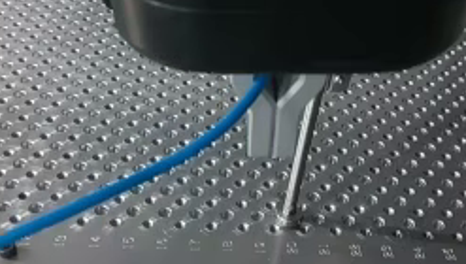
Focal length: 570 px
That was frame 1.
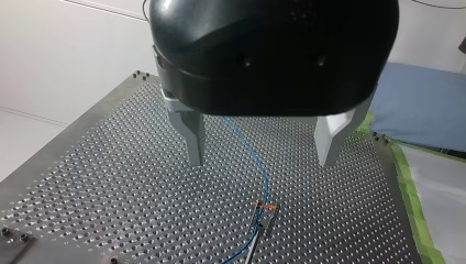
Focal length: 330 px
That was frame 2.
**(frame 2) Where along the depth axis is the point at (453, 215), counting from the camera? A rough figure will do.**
Approximately 78 centimetres.

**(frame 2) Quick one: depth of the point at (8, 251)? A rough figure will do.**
That's 49 centimetres.

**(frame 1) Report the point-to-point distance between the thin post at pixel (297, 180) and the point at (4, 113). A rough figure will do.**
23 centimetres or so.

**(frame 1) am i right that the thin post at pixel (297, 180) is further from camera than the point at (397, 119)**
No.

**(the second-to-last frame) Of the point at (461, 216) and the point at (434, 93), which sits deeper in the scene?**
The point at (434, 93) is the farther one.

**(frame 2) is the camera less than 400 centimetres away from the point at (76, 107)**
Yes.

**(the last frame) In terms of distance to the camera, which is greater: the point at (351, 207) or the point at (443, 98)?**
The point at (443, 98), I'd say.

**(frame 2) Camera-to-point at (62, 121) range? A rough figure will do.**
183 centimetres.

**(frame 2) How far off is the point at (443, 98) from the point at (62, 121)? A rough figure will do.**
It comes to 182 centimetres.

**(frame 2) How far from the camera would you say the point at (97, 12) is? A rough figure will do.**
The point at (97, 12) sits about 146 centimetres away.

